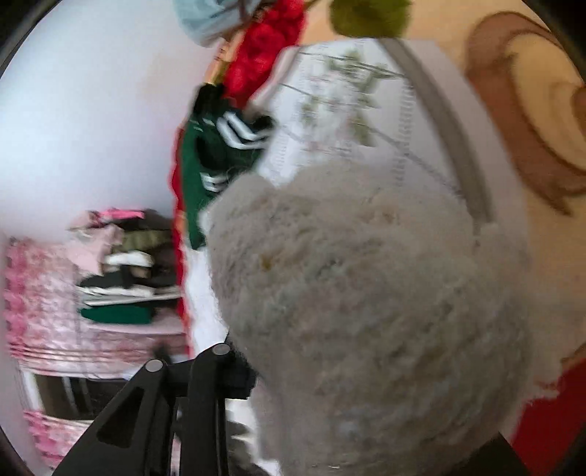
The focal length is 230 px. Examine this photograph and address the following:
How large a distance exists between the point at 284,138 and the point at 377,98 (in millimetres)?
145

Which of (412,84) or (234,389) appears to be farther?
(412,84)

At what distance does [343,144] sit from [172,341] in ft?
6.382

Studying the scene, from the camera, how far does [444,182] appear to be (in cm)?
12.0

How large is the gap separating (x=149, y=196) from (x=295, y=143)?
162.2 centimetres

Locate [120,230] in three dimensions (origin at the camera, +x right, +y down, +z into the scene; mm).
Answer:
(-1300, -116, 1344)

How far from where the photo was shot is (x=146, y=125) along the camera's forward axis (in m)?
0.871

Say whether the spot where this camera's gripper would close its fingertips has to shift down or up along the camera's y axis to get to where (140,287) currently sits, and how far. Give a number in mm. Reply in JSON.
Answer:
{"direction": "down", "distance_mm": 269}

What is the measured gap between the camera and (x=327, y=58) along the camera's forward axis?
0.634 ft

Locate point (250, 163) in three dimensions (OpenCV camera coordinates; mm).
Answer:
(-61, -123, 315)

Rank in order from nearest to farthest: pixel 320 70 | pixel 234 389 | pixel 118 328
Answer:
pixel 234 389, pixel 320 70, pixel 118 328

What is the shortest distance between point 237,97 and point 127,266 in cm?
149.7

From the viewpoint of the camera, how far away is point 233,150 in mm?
303

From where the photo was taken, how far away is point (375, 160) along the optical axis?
16.6 centimetres

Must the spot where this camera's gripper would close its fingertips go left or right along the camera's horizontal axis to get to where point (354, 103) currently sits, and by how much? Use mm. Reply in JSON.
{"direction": "right", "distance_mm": 59}

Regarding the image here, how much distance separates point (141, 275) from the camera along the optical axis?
54.81 inches

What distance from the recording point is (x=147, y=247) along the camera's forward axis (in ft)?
4.637

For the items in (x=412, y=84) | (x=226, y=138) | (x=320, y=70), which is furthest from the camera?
(x=226, y=138)

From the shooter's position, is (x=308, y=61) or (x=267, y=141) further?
(x=267, y=141)

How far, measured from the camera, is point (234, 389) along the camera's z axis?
0.214ft

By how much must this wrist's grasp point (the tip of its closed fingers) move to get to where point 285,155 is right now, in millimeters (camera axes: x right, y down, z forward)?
(-8, -152, 141)

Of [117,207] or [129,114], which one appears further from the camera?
[117,207]

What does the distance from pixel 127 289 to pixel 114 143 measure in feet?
3.310

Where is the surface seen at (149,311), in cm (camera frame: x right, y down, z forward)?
(-105.5, 48.9, 138.2)

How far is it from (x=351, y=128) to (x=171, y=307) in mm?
1817

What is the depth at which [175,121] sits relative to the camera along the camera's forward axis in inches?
36.42

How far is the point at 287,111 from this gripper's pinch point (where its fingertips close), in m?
0.262
